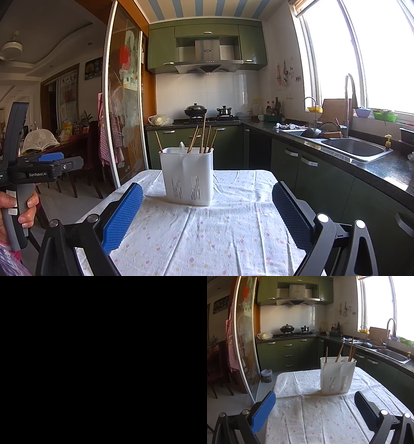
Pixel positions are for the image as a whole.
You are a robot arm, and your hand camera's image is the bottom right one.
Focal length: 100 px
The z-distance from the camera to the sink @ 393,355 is 848 mm.
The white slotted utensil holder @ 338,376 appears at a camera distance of 371 mm.
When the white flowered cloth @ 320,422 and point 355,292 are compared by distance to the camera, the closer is the white flowered cloth @ 320,422.
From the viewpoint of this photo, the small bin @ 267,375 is 1698 mm away.
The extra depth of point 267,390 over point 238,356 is 657 mm.
